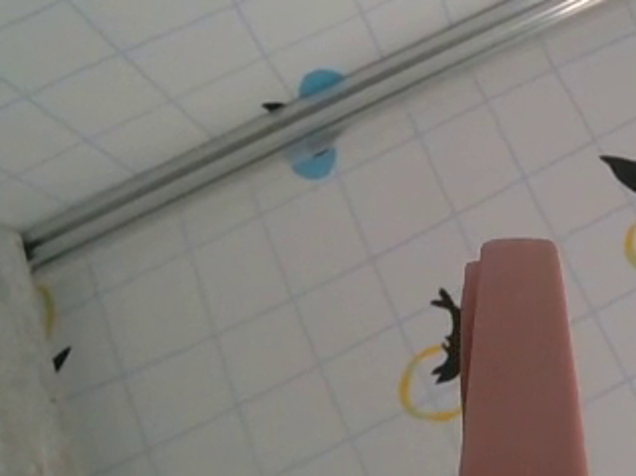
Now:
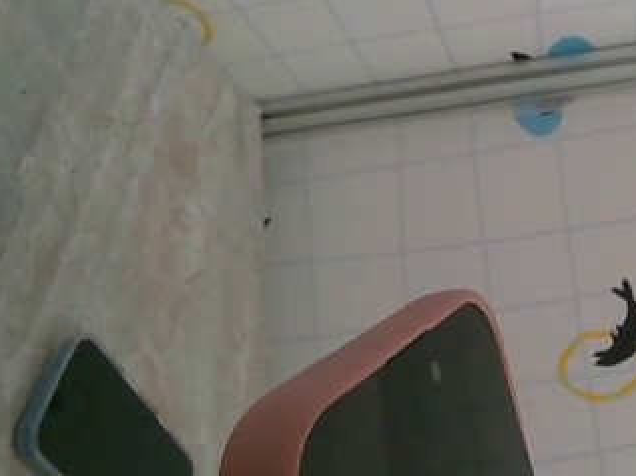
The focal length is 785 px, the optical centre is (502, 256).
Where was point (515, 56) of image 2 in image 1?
[268, 108]
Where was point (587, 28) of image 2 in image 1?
[326, 58]
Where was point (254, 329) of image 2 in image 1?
[56, 461]
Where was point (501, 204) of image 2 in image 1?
[299, 255]
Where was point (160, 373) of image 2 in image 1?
out of view
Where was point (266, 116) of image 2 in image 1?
[32, 244]
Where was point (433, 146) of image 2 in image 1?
[217, 221]
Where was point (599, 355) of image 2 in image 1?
[437, 372]
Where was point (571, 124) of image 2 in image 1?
[347, 156]
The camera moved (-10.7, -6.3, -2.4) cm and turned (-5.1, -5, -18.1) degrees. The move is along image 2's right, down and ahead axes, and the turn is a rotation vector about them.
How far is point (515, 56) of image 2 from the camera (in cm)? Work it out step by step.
Match in image 1: (268, 108)
Lens distortion: small
Without the rotation = (268, 108) rotated by (5.1, 5, 18.1) degrees = (403, -17)
Parallax in x = 403 − 515 = -112 px
Pixels from centre = 403 − 502 = -99 px
Depth = (focal length × move right − pixels from centre × move ahead) / parallax = (785 × (-10.7) − (-99) × (-2.4)) / (-112) = (-8399.5 − 237.6) / (-112) = -8637.1 / (-112) = 77.1 cm
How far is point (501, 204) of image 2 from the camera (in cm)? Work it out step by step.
Match in image 1: (299, 255)
Lens distortion: small
Without the rotation = (299, 255) rotated by (5.1, 5, 18.1) degrees = (389, 135)
Parallax in x = 389 − 501 = -112 px
Pixels from centre = 389 − 502 = -113 px
Depth = (focal length × move right − pixels from centre × move ahead) / parallax = (785 × (-10.7) − (-113) × (-2.4)) / (-112) = (-8399.5 − 271.2) / (-112) = -8670.7 / (-112) = 77.4 cm
